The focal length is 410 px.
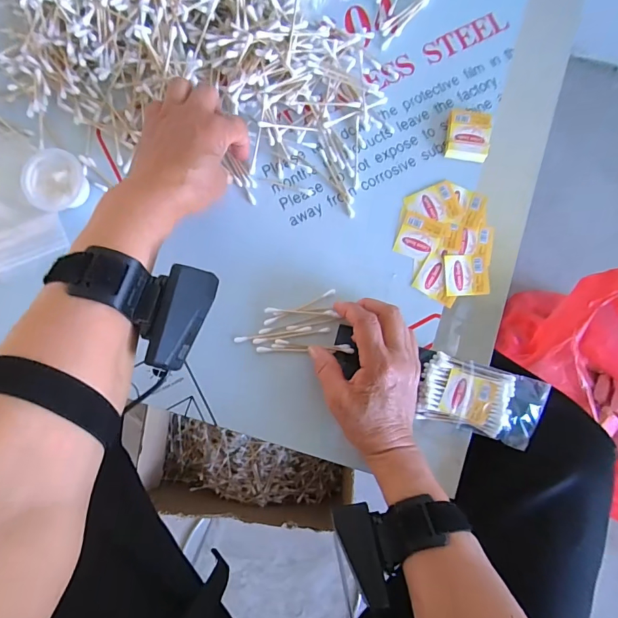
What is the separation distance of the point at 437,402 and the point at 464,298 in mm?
104

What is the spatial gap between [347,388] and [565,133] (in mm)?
982

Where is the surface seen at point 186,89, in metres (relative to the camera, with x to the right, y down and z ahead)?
(-0.102, -0.184, 0.346)

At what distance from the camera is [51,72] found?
1.258 ft

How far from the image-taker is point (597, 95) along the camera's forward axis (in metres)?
0.945

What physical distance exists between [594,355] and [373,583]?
678mm

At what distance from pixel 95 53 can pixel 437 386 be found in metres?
0.440

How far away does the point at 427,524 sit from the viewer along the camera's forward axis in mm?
297

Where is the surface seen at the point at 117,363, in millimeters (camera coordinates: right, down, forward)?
(-119, 34, 257)

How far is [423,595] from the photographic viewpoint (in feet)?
0.938

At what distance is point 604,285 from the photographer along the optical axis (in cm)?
60.6

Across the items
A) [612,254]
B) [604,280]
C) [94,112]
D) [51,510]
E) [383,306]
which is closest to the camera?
[51,510]

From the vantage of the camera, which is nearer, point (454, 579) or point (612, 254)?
point (454, 579)

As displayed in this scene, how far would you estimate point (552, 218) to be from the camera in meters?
1.019

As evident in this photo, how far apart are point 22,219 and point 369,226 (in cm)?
32.8

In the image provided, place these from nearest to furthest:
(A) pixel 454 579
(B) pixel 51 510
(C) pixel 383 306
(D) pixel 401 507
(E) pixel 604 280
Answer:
(B) pixel 51 510
(A) pixel 454 579
(D) pixel 401 507
(C) pixel 383 306
(E) pixel 604 280

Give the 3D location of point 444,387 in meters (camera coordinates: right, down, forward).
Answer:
(0.123, 0.071, 0.374)

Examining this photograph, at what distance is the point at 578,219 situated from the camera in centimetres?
97.7

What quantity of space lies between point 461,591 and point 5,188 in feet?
1.634

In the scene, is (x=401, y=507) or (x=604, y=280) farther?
(x=604, y=280)

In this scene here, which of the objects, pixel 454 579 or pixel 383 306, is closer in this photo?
pixel 454 579

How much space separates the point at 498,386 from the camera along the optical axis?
0.376 metres

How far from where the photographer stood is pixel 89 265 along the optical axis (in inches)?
9.94
